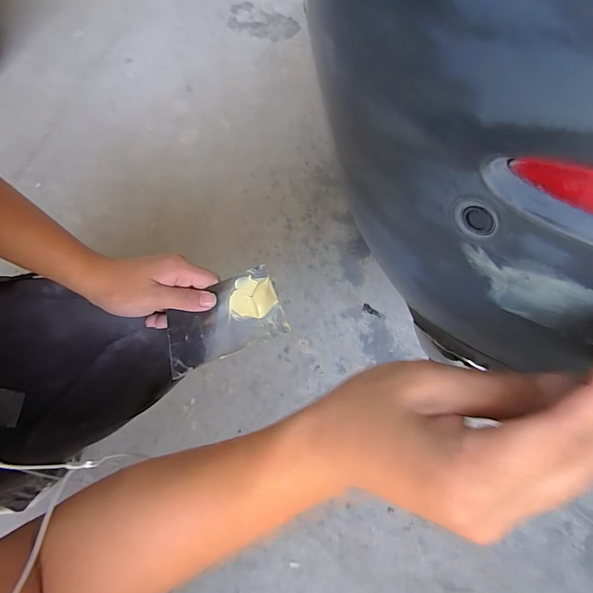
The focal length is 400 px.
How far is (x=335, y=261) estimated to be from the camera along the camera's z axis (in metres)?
0.806

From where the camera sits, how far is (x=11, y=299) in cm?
39.4

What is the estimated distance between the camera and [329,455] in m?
0.194

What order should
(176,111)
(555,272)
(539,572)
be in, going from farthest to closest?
(176,111) → (539,572) → (555,272)

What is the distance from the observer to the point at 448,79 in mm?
153

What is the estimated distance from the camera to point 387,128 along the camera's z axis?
195 mm

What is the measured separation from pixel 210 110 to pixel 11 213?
859mm

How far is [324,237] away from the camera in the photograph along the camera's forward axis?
83.7cm

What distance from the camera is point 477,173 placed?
16.6 cm

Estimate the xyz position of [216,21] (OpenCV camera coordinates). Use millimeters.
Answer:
(-260, -888, 1293)

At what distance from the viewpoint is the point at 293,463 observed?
20.6 centimetres

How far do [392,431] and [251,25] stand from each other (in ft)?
4.843

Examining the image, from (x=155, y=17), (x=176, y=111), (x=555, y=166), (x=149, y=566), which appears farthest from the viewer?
(x=155, y=17)

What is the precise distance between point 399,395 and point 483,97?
0.408 feet

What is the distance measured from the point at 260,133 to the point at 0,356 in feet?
2.729

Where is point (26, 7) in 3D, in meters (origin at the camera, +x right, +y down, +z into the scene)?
(-0.949, -1.018, 1.413)

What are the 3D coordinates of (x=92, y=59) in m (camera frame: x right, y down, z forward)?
(-0.626, -0.725, 1.226)

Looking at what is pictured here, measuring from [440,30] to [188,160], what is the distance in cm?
92.3

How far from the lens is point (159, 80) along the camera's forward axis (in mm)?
1156

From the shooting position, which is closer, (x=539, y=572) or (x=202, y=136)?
(x=539, y=572)

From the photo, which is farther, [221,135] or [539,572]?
[221,135]

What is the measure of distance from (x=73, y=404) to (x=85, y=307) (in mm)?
95

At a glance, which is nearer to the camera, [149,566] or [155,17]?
[149,566]
